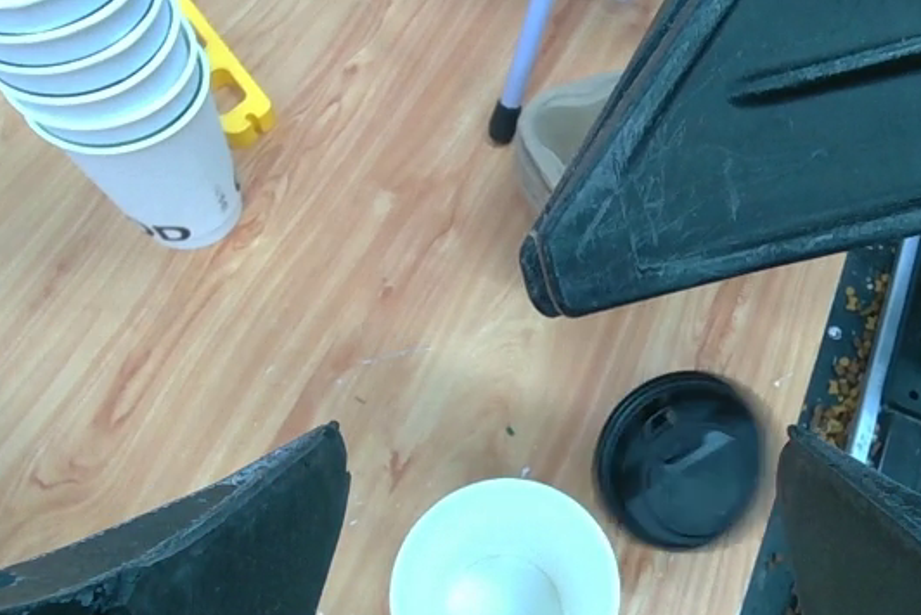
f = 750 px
Question: If the robot exchanged the positions of the white cup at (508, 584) and the black lid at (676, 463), would the white cup appear on the left or right of the black lid?
Answer: Right

Question: Coming at the white cup from the same side as the black lid: is that the right or left in the camera image?
Answer: Right

Question: Tearing strips off a print of this image starting at its top, which of the black lid or the white cup is torn away first?
Answer: The black lid

